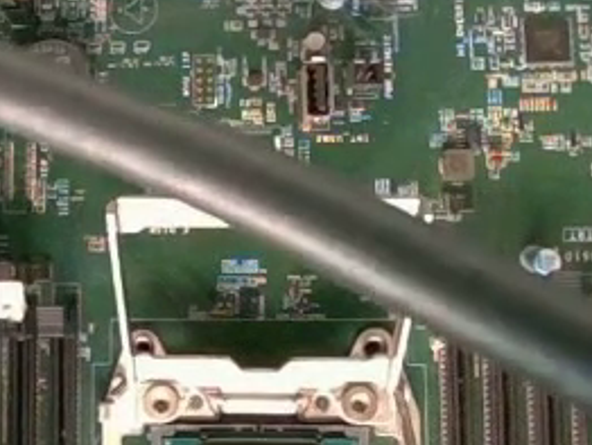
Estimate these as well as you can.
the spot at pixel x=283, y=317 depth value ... 8.7 inches
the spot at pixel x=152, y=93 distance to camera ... 8.7 inches
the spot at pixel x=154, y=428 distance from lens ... 8.3 inches
